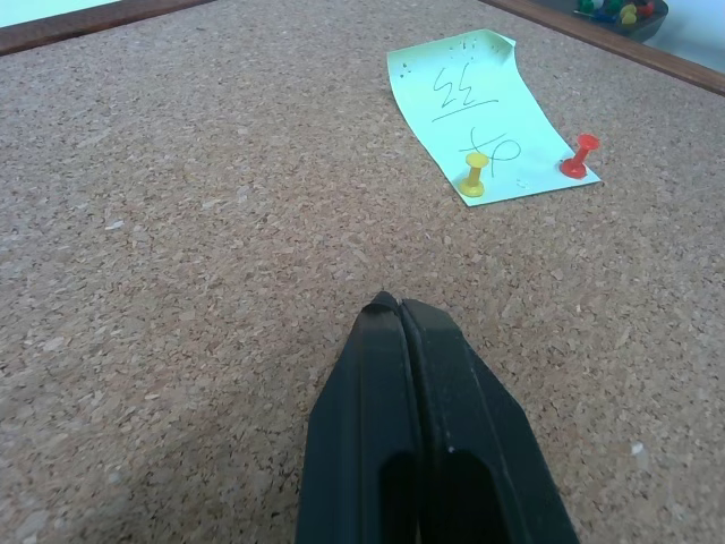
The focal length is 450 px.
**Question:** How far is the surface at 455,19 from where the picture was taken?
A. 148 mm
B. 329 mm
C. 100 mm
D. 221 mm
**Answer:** D

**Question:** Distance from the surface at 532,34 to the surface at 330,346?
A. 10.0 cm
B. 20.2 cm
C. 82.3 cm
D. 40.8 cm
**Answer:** B

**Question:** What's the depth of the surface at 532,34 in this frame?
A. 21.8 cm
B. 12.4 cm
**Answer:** A

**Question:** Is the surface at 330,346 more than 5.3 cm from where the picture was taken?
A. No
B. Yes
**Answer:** B

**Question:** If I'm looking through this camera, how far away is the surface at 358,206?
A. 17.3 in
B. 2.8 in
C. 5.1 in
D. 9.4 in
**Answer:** C

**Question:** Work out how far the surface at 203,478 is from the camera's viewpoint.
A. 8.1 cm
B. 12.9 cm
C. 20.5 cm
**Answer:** A

